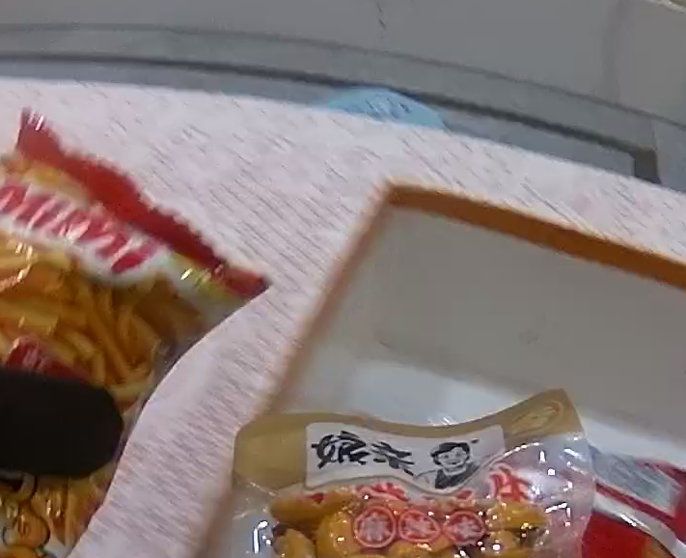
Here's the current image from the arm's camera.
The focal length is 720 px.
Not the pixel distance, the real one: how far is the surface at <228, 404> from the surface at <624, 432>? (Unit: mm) Approximately 215 millimetres.
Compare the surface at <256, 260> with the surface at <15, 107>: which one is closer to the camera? Should be the surface at <256, 260>.
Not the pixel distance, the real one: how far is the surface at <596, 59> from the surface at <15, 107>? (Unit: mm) Close to 1340 millimetres.
